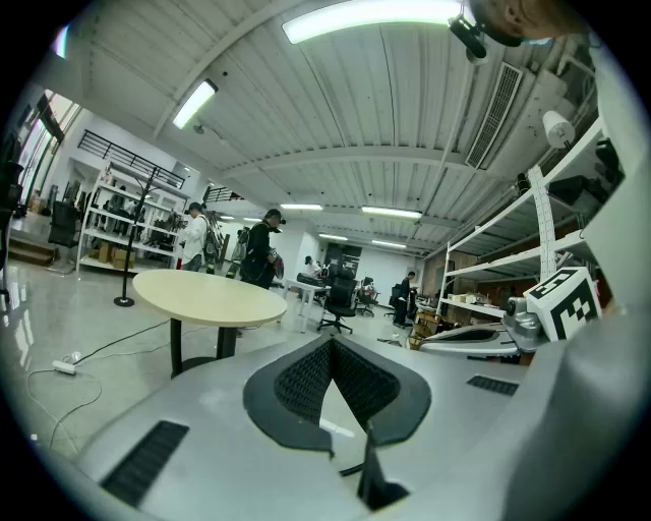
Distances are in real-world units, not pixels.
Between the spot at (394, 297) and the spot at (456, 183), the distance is 13.1 feet.
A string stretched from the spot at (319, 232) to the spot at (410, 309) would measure 12.8 feet.
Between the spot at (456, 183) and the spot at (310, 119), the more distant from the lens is the spot at (456, 183).
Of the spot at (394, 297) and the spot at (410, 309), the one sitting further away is the spot at (394, 297).
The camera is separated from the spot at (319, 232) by 18.4 feet.
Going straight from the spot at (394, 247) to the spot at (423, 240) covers 3.6 feet.
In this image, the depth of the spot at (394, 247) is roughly 17.6 feet.
